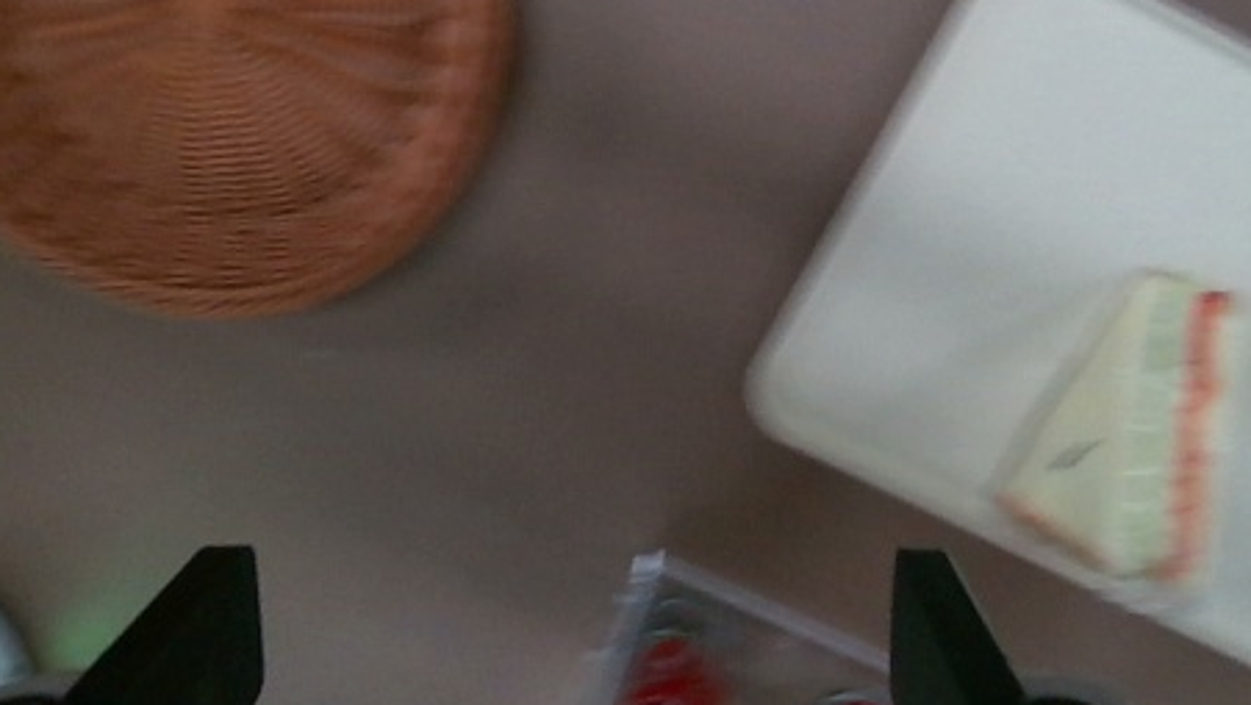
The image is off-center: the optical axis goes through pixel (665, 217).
quick one: x, y, z of the sandwich from the camera in centimetres? axes x right, y down, z forward.
Answer:
(20.4, 9.1, 46.9)
